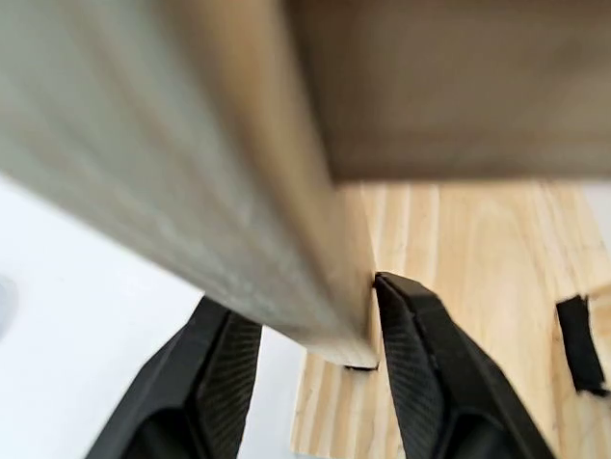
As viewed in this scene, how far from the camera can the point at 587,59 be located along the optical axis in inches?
1.44

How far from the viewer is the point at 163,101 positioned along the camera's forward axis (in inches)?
1.19

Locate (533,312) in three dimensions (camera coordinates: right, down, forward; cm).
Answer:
(11.7, 4.3, 14.3)

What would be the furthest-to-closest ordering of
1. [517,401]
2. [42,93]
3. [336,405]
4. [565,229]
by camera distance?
1. [565,229]
2. [336,405]
3. [517,401]
4. [42,93]

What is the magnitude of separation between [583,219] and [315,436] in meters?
0.21

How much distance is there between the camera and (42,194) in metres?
0.04

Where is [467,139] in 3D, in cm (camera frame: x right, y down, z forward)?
(2.6, -1.5, 4.8)

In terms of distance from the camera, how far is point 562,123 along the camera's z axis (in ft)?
0.15

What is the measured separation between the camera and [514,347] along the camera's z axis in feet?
0.45

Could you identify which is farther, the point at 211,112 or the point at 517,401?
the point at 517,401

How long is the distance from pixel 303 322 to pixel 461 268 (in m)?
0.13

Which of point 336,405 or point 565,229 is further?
point 565,229

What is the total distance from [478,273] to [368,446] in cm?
10.7

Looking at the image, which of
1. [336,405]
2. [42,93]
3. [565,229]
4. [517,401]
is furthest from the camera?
[565,229]

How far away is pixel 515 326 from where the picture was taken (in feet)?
0.46

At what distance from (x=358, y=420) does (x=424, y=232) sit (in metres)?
0.11

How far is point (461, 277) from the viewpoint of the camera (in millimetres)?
159

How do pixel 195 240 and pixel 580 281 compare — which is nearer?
pixel 195 240

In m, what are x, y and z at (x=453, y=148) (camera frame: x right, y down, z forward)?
(0.025, -0.014, 0.050)

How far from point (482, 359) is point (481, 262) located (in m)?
0.12

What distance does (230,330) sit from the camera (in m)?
0.06

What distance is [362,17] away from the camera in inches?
1.50
